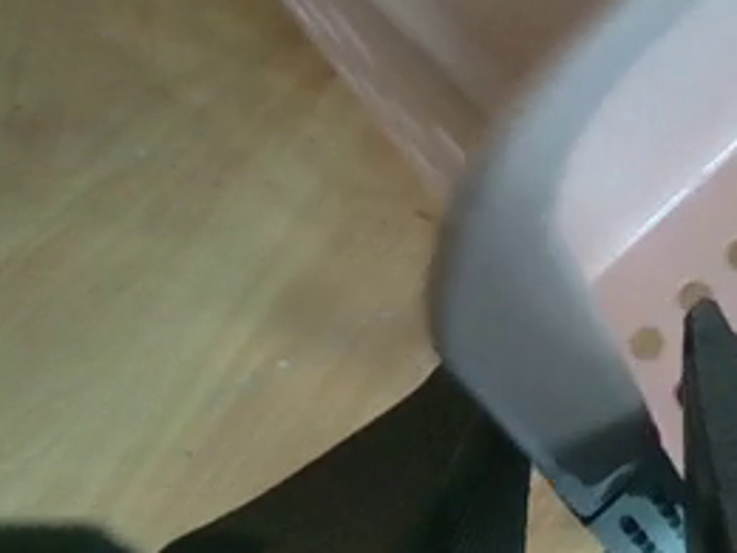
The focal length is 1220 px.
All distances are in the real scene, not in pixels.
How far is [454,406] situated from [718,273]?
15.9 centimetres

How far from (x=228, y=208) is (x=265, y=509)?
0.112 metres

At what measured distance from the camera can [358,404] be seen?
25.7cm

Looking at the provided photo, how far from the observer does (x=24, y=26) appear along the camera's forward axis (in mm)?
158

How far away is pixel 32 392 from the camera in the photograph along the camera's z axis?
20.2cm

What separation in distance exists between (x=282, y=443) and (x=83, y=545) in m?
0.209

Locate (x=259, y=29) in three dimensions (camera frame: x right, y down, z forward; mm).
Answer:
(-15, -35, 177)

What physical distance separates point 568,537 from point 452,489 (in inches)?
11.93

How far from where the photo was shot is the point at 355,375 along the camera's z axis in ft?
0.820

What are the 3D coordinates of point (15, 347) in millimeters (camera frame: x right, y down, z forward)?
(-49, 10, 193)

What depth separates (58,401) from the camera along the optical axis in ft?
0.677

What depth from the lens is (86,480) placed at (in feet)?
0.735

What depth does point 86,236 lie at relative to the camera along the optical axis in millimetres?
186

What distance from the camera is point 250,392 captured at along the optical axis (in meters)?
0.234

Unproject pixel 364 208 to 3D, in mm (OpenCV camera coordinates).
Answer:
(0, -12, 216)

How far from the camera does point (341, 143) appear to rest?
0.661ft
